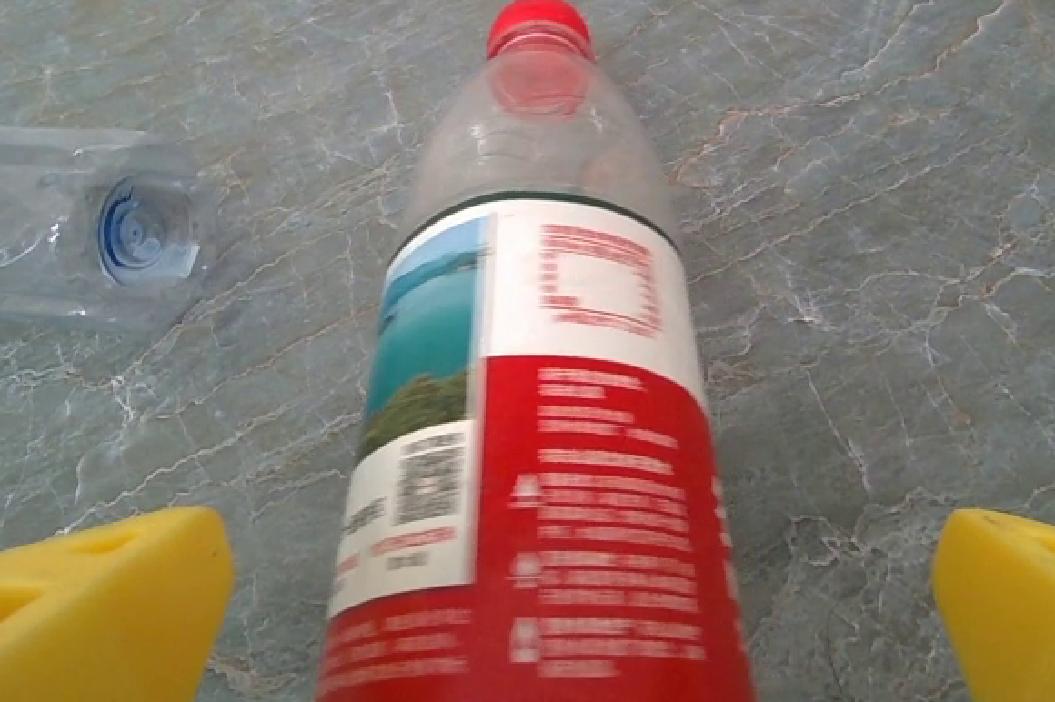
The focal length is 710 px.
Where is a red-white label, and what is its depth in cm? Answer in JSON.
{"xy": [533, 568], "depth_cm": 9.1}
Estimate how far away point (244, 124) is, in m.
0.270
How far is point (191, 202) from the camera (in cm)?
21.1
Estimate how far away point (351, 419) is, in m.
0.182
